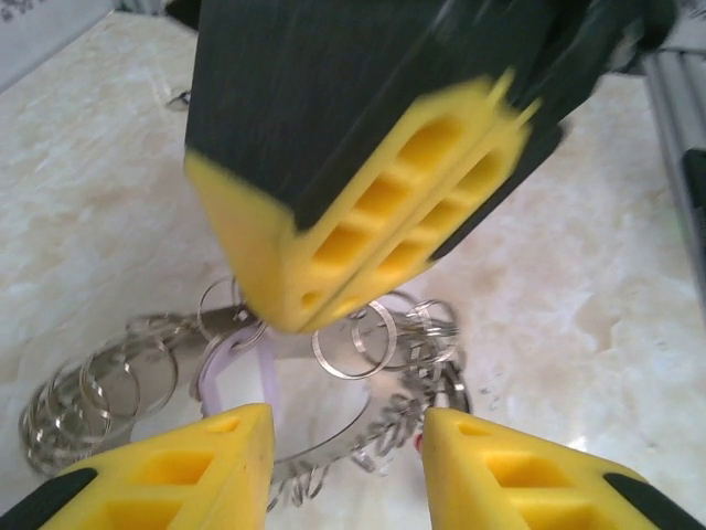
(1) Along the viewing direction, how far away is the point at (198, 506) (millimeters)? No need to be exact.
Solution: 56 millimetres
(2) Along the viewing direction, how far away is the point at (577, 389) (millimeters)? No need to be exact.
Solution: 271 millimetres
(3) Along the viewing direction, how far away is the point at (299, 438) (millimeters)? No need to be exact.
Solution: 256 millimetres
